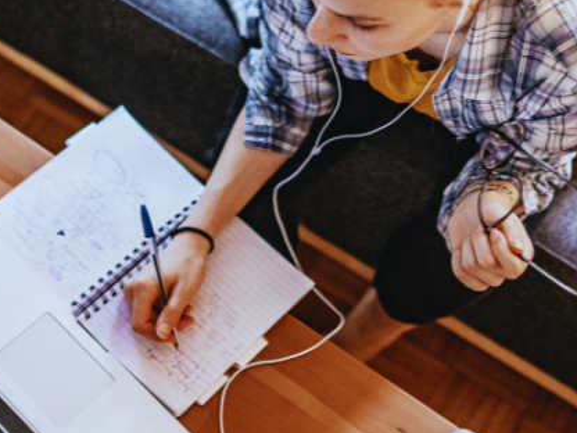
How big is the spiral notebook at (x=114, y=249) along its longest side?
Probably 31 centimetres.

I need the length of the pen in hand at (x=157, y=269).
It measures roughly 16 centimetres.

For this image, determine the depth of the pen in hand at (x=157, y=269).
It's 133 centimetres away.

